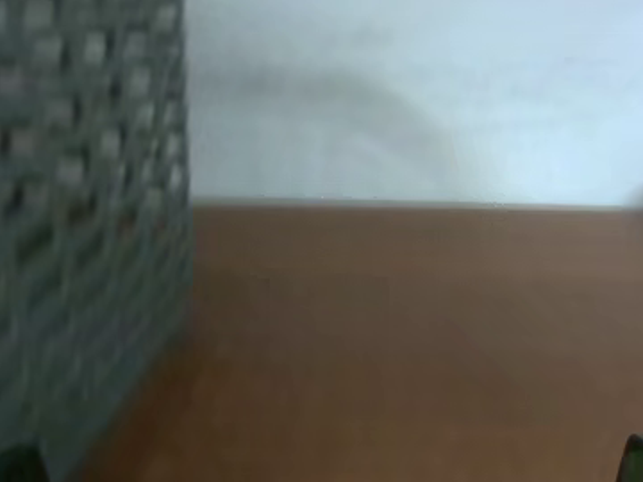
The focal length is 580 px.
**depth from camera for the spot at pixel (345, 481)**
Its depth is about 12.0 in.

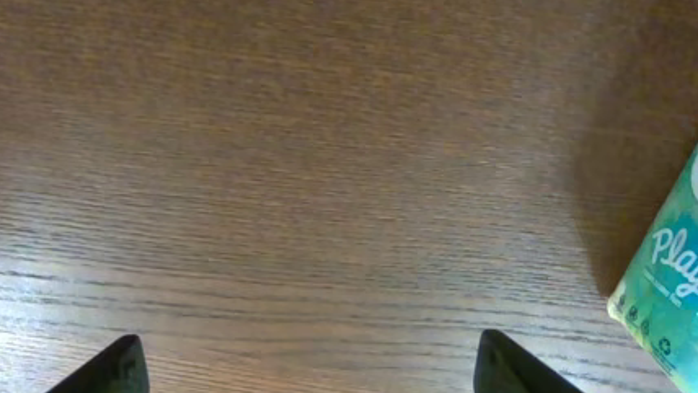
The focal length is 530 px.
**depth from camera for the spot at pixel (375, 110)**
Its depth is about 6.9 in.

